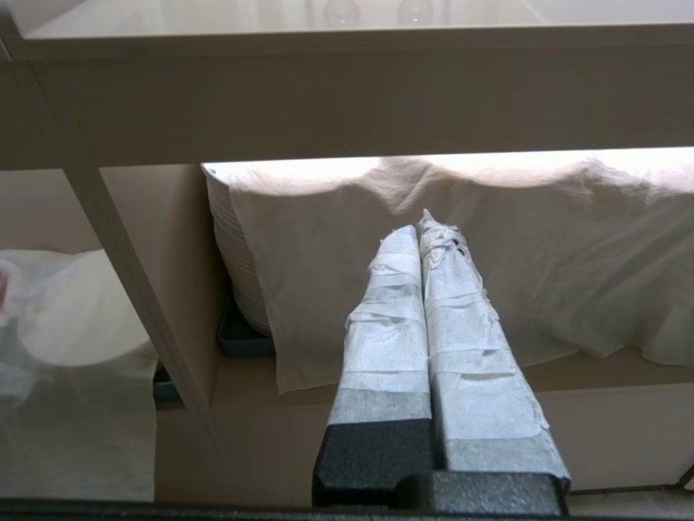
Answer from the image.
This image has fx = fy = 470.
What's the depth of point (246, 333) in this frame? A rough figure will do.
About 70 cm
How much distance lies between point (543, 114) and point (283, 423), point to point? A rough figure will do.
About 54 cm
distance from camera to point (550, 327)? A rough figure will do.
About 65 cm
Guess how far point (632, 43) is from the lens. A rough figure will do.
About 32 cm
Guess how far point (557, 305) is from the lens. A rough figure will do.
About 63 cm
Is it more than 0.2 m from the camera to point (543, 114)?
Yes
